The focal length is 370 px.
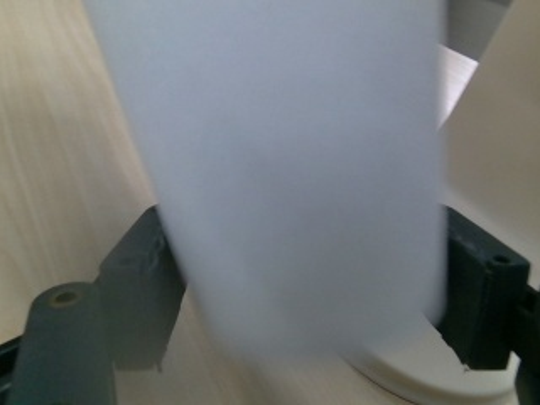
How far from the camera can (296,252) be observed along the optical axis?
0.061 metres

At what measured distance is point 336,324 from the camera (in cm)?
6.7

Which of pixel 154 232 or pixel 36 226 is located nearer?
pixel 154 232

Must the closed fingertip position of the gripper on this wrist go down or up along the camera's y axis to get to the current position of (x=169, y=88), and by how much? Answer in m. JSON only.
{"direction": "up", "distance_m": 0.023}

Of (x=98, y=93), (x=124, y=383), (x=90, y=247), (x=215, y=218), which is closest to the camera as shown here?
(x=215, y=218)

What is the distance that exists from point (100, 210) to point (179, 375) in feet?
0.291

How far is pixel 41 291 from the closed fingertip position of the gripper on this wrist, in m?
0.098

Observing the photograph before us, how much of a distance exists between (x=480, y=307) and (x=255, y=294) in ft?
0.139

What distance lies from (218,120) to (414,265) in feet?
0.144

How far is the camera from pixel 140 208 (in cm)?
17.9

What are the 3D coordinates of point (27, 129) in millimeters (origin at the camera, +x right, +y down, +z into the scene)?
(-137, -42, 204)

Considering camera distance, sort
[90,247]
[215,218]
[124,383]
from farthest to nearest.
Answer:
[90,247] > [124,383] > [215,218]

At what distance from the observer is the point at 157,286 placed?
0.073m

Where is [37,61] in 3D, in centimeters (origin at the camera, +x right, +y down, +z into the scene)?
(-17.2, -10.4, 26.6)

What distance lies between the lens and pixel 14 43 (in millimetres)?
278

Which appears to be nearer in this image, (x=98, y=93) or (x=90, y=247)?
(x=90, y=247)

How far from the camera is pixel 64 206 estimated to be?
16.8 cm

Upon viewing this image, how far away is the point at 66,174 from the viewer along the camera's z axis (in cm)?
18.5

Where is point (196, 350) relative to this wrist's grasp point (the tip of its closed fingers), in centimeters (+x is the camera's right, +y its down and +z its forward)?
(-3.3, 4.7, 1.9)

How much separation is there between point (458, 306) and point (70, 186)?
0.175 m

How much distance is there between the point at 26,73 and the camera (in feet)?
0.817

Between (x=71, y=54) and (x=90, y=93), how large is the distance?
2.64 inches

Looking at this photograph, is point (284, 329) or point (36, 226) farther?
point (36, 226)

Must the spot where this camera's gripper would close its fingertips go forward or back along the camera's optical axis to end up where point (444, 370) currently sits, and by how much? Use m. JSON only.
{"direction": "forward", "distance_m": 0.022}

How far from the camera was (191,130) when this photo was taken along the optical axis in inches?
2.19

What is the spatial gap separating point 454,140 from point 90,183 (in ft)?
0.626

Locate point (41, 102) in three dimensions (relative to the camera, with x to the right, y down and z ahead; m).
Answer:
(-0.145, -0.063, 0.227)
